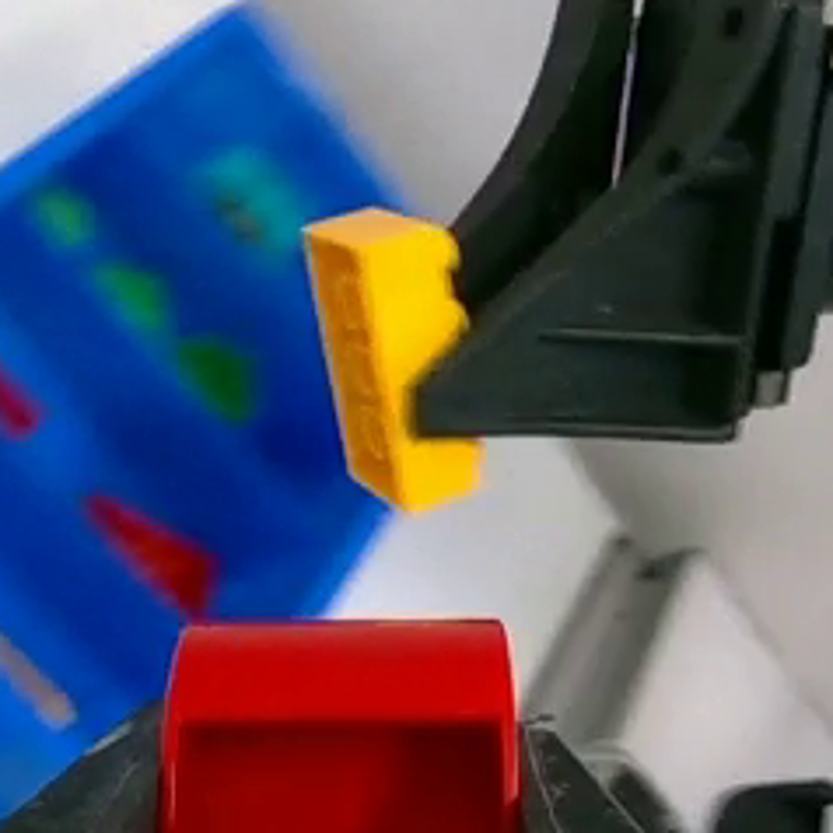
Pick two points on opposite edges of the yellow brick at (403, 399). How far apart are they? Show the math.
Actual size ≈ 6.9 cm
Endpoints: (376, 212), (420, 510)
Apparent size = √((420 - 376)² + (510 - 212)²) = 301 px
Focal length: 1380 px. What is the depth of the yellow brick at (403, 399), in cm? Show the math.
Depth = focal length × actual size / apparent size = 1380 × 6.9 / 301 = 31.6 cm
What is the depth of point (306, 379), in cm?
62.3
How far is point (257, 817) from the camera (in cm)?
12.5
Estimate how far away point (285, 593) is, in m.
0.546
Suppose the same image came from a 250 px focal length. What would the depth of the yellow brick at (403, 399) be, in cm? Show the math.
Depth = focal length × actual size / apparent size = 250 × 6.9 / 301 = 5.7 cm
